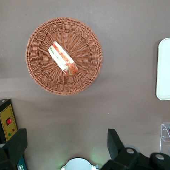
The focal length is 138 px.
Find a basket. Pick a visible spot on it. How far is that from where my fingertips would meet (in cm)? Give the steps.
Where the fingertips would meet: pixel (68, 130), depth: about 16.3 cm
Basket: pixel (33, 67), depth: about 54.9 cm
Ahead = object depth - fingertip depth = 54.9 - 16.3 = 38.6 cm
Right of the fingertips: about -16.8 cm
Down from the fingertips: about -12.9 cm
Total distance = sqrt(ahead^2 + right^2 + down^2) = sqrt(38.6^2 + (-16.8)^2 + (-12.9)^2) = 44.0 cm
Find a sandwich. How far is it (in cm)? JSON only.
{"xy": [63, 59], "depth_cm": 47.5}
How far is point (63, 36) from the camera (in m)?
0.546
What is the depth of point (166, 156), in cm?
9.5
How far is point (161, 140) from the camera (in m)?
0.676
